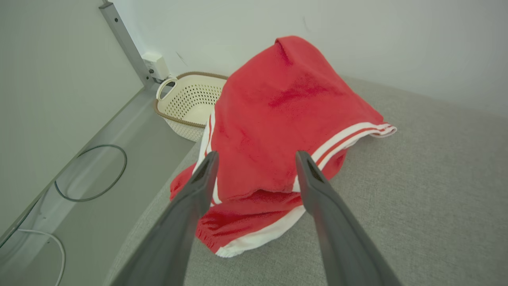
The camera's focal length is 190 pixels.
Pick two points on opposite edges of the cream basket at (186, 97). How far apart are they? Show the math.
Actual span ~ 21.7 cm
Opposite edges: (172, 128), (198, 72)
Apparent span = sqrt((198 - 172)**2 + (128 - 72)**2) = 62 px
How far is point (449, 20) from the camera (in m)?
0.312
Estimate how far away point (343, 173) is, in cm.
20.7
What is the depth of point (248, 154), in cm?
14.7
